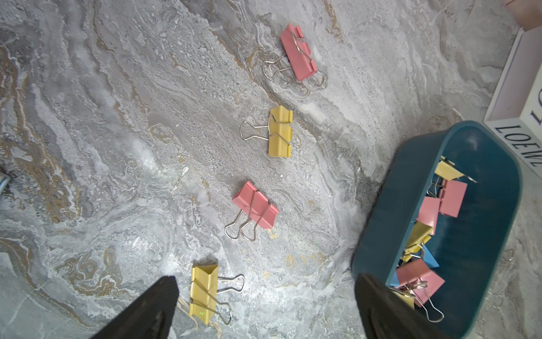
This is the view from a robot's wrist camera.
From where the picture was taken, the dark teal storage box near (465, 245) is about 26.8 centimeters away.
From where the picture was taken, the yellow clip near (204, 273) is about 19.6 centimeters away.
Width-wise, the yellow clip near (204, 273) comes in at 2.8 centimeters.
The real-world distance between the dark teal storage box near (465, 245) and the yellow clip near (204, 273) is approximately 35.4 centimeters.
